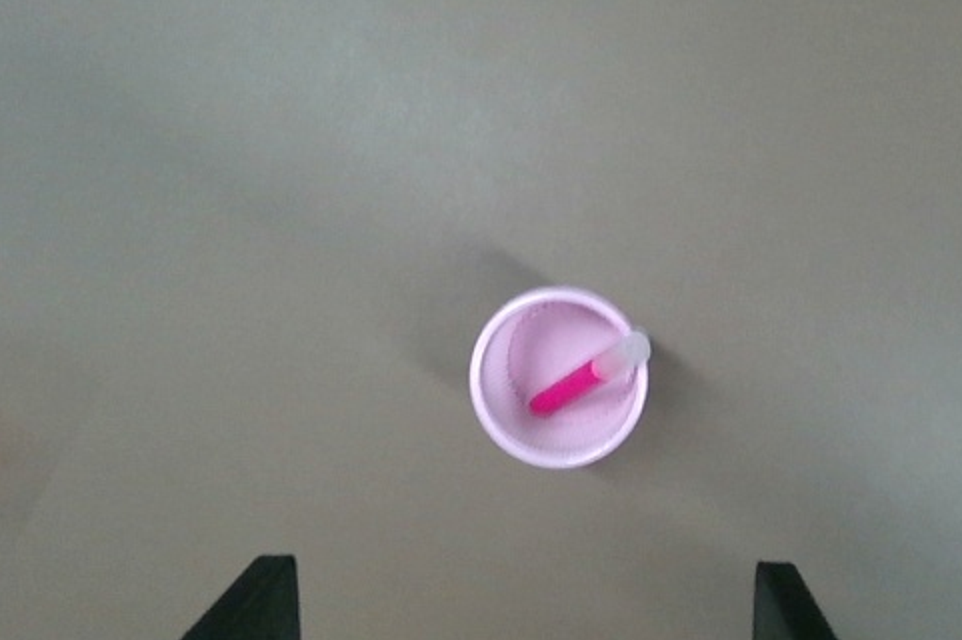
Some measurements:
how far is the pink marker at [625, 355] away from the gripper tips It measures 233 mm.
